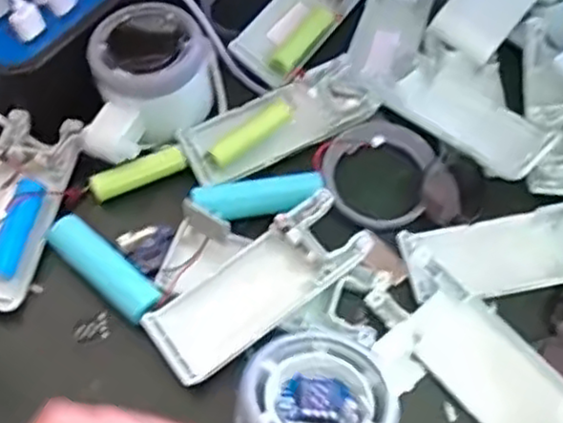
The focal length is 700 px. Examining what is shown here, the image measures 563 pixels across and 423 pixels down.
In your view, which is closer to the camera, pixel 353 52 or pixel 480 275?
pixel 480 275

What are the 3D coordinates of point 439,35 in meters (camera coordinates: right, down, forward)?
(0.091, -0.102, 0.404)

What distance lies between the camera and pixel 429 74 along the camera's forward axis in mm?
384

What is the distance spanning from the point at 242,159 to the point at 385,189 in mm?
77

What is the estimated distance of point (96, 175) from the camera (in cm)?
36.3

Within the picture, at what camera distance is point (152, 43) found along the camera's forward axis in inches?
14.59

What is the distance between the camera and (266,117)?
37.6 centimetres

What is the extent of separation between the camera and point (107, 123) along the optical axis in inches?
13.97

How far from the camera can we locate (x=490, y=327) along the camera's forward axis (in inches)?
12.26

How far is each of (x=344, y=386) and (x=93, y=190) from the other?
172 millimetres

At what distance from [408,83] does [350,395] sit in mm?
189

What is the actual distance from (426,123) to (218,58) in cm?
12.9

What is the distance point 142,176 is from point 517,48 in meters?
0.22

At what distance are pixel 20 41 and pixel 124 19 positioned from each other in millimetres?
53

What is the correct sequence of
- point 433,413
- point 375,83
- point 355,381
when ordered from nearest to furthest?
1. point 355,381
2. point 433,413
3. point 375,83

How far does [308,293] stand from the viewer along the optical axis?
325 mm

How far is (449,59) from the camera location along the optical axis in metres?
0.41

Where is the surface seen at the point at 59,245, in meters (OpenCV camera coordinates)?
(-0.108, 0.017, 0.345)

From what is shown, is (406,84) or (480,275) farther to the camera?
(406,84)

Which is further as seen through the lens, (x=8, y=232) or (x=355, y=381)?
(x=8, y=232)

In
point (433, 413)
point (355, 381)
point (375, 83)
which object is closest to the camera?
point (355, 381)

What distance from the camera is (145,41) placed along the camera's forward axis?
1.207ft

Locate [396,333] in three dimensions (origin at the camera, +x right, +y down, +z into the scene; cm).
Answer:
(5.0, 5.3, 30.4)
